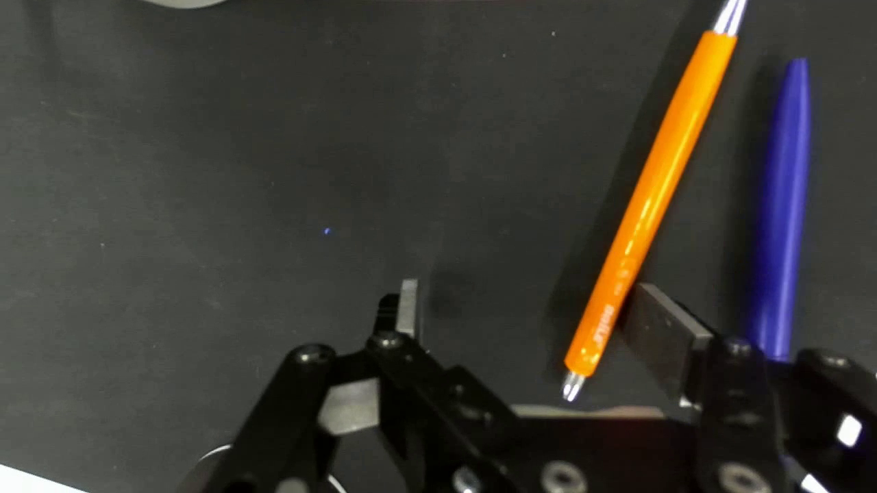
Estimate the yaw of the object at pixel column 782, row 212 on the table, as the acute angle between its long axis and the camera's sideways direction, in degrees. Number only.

86

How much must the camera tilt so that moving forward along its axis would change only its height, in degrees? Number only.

19

